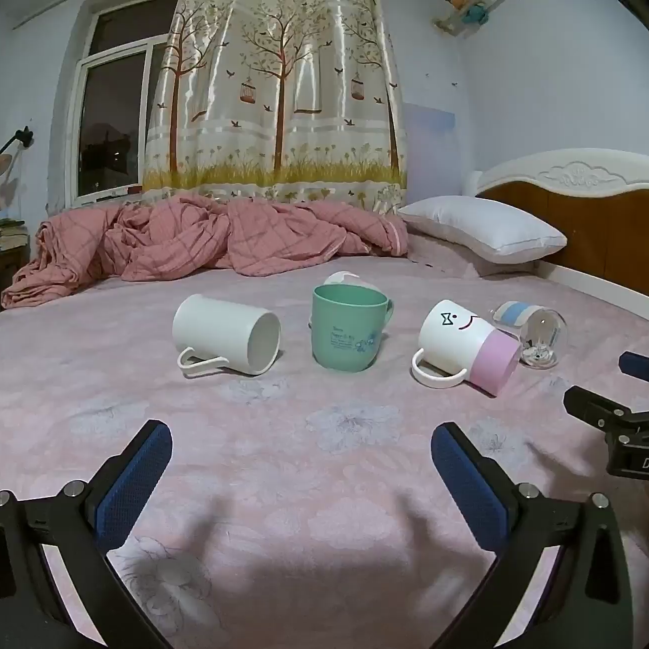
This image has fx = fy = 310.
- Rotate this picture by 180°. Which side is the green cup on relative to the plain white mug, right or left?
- Left
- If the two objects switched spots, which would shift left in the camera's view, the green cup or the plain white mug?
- The green cup
